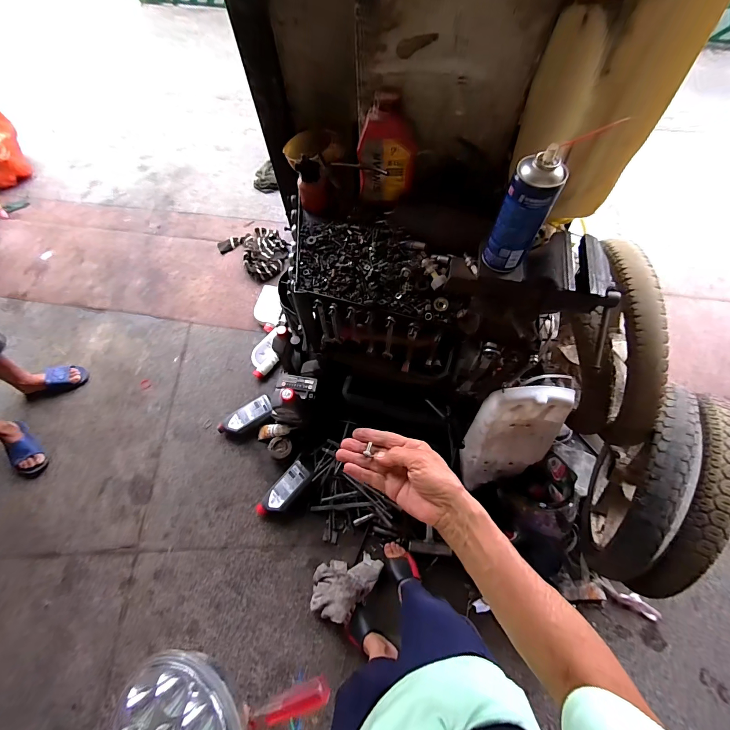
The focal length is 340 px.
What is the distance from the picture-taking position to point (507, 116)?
649 millimetres

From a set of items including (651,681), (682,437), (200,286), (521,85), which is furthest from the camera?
(200,286)

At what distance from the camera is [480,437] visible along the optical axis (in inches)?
36.93

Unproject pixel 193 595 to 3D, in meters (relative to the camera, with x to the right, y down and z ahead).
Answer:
(-0.574, 0.771, 1.124)

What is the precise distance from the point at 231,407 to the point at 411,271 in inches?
41.00

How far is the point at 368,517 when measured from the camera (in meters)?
1.20

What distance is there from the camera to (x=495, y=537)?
0.35m

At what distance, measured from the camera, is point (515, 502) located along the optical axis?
3.670 feet

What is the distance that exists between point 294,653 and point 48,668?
75.9cm

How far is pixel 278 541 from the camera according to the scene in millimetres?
1205

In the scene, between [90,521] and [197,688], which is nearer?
[197,688]

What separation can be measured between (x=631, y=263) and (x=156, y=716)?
108.3cm

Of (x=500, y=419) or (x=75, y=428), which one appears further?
(x=75, y=428)

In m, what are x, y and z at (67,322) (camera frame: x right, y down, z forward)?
(-1.387, -0.199, 1.566)

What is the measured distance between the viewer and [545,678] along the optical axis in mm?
315

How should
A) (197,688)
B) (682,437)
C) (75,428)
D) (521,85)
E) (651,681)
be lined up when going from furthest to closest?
(75,428), (651,681), (682,437), (521,85), (197,688)

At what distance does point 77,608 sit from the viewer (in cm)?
109.7

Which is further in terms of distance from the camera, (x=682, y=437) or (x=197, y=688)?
(x=682, y=437)

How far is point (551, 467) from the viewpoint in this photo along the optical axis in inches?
46.04

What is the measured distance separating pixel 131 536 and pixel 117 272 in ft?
4.20

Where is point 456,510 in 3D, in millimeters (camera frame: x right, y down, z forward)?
(95, 152, 354)

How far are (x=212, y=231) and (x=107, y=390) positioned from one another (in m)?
1.01

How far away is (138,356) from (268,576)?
108.1cm
